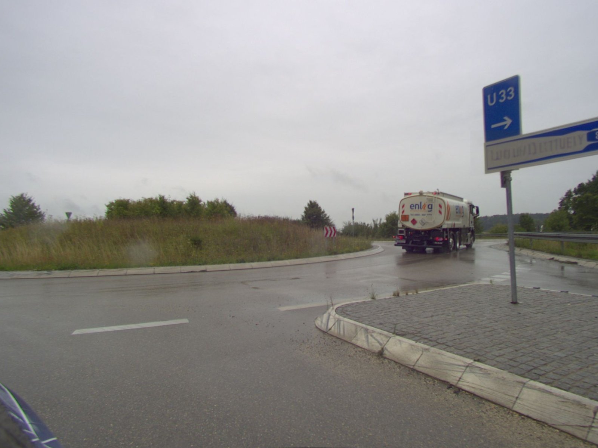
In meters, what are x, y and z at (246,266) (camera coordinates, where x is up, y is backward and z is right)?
(-1.42, -12.88, -1.80)

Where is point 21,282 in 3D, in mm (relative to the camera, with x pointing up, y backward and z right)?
(-1594, -10859, -7812)

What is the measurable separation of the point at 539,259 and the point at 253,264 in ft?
35.7

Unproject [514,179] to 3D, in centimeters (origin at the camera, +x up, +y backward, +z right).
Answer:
(67, -561, 332)

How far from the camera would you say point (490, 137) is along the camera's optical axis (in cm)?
586

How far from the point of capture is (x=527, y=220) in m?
62.3

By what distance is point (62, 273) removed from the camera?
37.4 feet

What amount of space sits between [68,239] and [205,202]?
35.3 feet

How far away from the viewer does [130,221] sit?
20553 mm

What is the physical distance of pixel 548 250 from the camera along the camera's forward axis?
15.8 meters

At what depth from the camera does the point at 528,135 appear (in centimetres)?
532

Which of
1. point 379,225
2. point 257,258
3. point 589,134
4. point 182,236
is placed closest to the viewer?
point 589,134

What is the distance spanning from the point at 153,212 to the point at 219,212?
3.96 m

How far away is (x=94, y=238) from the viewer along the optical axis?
16.4m

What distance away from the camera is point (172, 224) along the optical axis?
18.8m

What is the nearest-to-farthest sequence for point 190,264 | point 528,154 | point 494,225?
1. point 528,154
2. point 190,264
3. point 494,225

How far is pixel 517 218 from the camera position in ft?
209

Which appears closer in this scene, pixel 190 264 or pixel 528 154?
pixel 528 154

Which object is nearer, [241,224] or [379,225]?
[241,224]

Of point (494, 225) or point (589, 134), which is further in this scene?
point (494, 225)

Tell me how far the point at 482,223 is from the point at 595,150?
1776 mm

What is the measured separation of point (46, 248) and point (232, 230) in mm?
7576

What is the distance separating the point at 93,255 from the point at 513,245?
70.0 feet
